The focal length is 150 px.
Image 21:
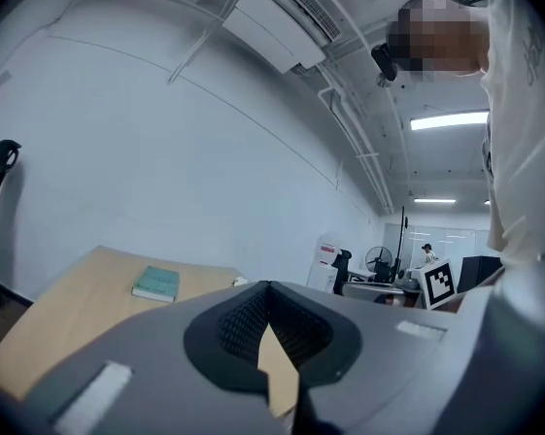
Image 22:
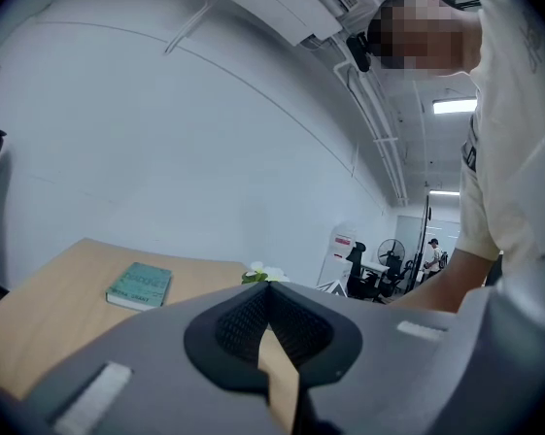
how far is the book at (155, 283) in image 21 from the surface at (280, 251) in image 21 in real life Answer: 1.20 m
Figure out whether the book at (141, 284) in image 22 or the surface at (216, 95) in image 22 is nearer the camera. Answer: The book at (141, 284) in image 22
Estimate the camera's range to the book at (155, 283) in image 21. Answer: 0.47 m
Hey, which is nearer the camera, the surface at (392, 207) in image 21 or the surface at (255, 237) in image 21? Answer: The surface at (255, 237) in image 21
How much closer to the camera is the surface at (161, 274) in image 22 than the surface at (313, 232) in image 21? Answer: 1.46 m
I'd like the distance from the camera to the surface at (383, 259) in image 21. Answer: 3.55 m
